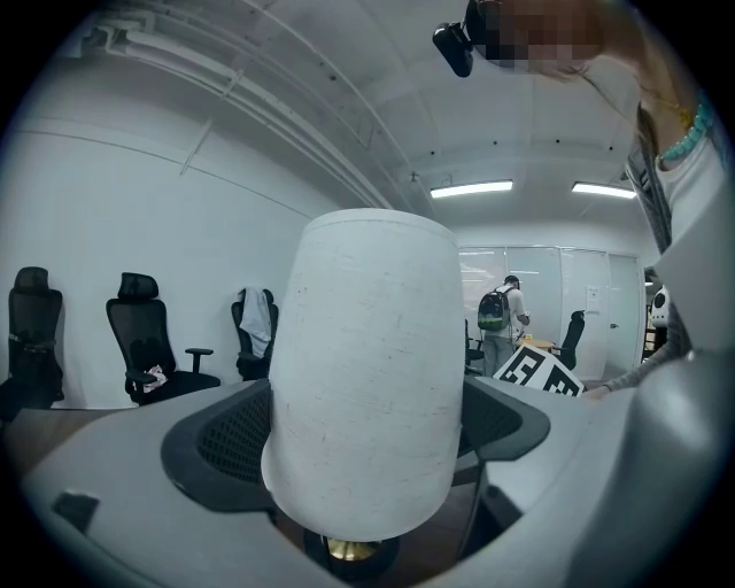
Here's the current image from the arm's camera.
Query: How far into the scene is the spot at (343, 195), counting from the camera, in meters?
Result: 2.666 m or so.
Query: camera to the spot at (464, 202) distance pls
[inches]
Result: Looks like 128.2 in.
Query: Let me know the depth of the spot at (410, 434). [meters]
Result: Its depth is about 0.052 m.
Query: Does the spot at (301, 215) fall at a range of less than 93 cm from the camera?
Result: nope
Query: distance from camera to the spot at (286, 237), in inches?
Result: It's roughly 72.0 in from the lens.
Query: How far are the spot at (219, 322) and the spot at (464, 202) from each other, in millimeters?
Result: About 4584 mm.
